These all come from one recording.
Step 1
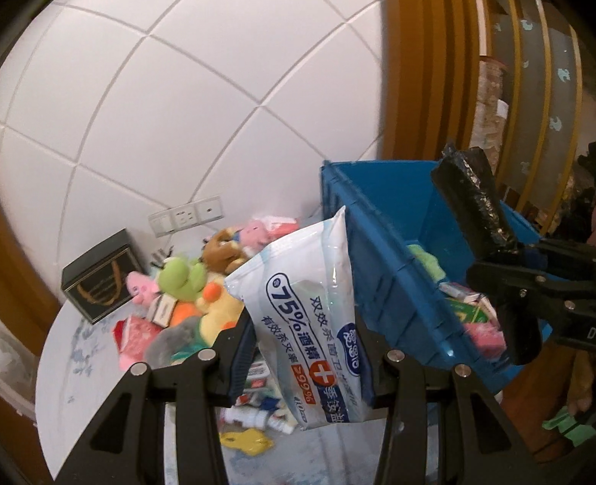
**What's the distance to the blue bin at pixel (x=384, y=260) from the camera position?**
31 centimeters

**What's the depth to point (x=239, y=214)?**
77 centimeters

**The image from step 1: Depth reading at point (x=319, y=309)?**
9 centimeters

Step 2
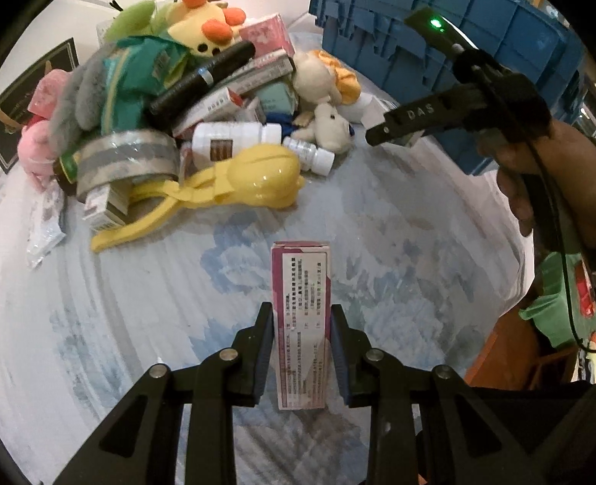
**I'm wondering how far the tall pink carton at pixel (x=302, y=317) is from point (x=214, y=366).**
5 centimeters

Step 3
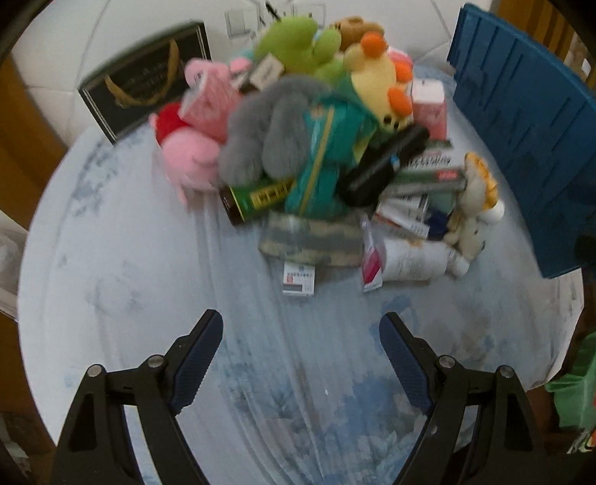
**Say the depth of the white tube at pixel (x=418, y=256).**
22 centimeters

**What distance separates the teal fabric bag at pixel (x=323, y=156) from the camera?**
20 centimeters

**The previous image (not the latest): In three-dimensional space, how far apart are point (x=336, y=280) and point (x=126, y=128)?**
23 centimeters

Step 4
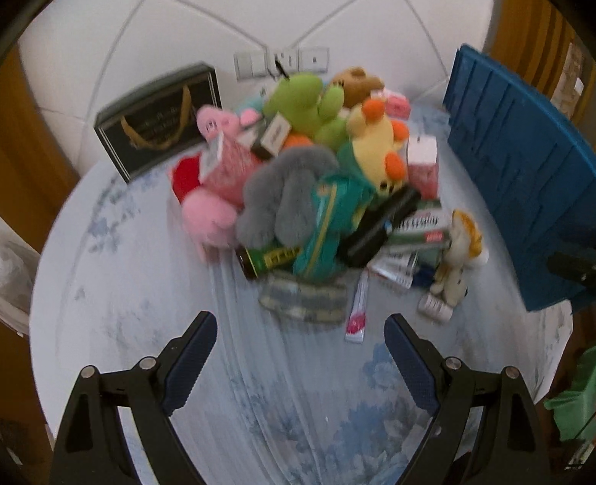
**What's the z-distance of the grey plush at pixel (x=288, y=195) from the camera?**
25 centimeters

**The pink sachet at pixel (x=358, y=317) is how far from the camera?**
29 centimeters

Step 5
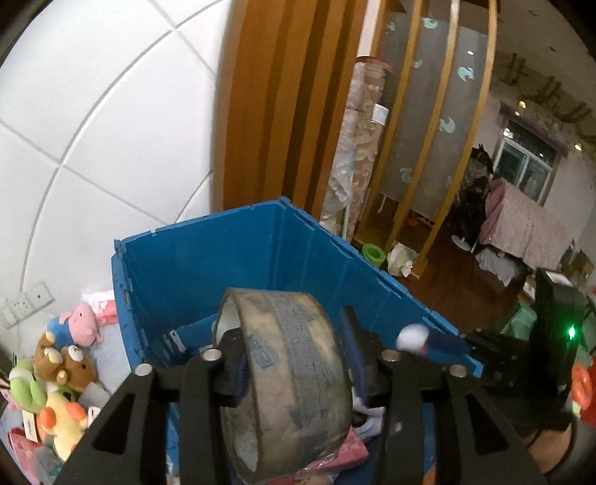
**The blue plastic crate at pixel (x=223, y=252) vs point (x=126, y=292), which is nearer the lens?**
point (x=126, y=292)

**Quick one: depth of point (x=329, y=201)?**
104 centimeters

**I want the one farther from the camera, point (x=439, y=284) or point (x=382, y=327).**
point (x=439, y=284)

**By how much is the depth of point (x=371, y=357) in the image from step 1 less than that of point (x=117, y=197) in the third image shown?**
23 centimeters

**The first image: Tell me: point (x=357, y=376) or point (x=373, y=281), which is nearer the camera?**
point (x=357, y=376)

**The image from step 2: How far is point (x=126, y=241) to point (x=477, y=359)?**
34 centimeters

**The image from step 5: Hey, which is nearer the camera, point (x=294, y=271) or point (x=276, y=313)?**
point (x=276, y=313)

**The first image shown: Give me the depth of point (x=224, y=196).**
72 centimeters

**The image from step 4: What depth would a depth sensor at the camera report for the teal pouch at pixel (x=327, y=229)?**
25 centimeters

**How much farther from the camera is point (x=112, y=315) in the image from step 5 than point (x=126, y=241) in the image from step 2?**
32 centimeters

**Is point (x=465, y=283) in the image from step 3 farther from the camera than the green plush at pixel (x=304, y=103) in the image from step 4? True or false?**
false

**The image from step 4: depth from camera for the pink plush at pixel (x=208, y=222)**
27 centimeters

